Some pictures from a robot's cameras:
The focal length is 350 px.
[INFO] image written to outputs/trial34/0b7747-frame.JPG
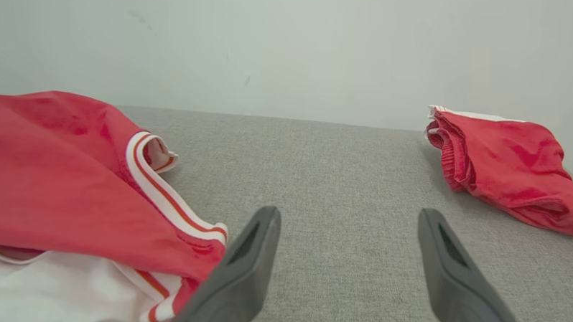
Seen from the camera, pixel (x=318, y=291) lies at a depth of 20.9 cm.
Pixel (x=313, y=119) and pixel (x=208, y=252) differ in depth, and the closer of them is pixel (x=208, y=252).
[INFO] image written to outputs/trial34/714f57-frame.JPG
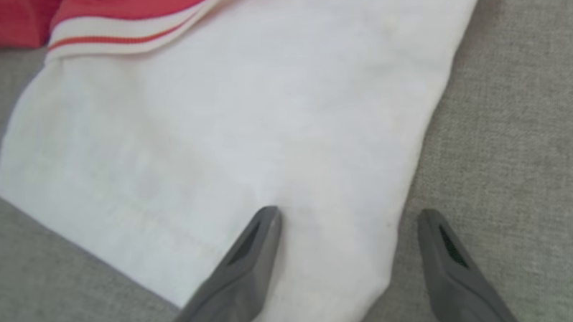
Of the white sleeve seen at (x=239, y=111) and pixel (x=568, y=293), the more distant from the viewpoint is the white sleeve seen at (x=239, y=111).
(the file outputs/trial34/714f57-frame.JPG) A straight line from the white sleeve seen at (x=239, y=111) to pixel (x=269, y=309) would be 5.7 cm long.
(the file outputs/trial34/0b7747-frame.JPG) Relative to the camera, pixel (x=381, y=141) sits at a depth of 40.0 cm.
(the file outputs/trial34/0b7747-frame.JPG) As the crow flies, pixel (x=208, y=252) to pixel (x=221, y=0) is 47.7 cm.
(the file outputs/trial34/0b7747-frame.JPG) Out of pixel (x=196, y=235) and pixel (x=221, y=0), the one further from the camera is pixel (x=221, y=0).
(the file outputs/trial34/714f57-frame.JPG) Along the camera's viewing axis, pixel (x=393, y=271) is 8.4 cm out.
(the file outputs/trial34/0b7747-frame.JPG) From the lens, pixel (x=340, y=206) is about 27.7 cm away.
